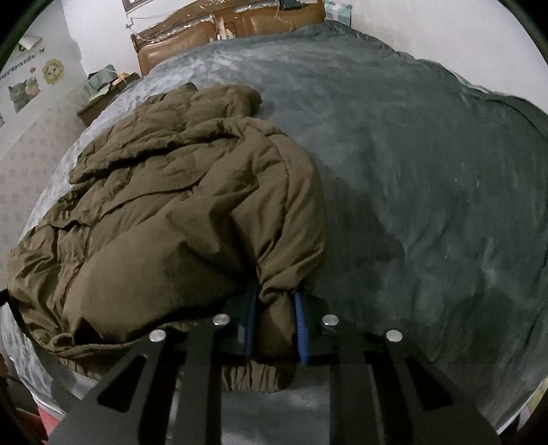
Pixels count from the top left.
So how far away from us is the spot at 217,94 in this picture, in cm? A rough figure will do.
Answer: About 34 centimeters.
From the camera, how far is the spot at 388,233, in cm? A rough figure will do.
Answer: About 19 centimeters.
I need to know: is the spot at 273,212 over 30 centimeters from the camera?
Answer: No.
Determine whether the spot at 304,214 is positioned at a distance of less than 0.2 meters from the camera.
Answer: Yes.
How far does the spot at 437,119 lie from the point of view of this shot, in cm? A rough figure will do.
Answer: About 31 centimeters.
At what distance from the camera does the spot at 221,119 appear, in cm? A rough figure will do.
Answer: About 29 centimeters.
